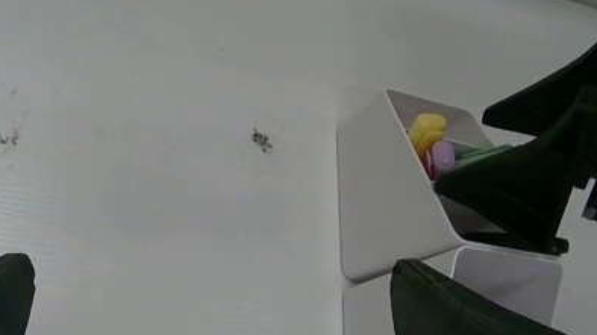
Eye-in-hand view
end effector lateral offset to the tray at [381, 206] (millimetres; count left as positive)	-117
the tray at [381, 206] depth (millimetres)	445
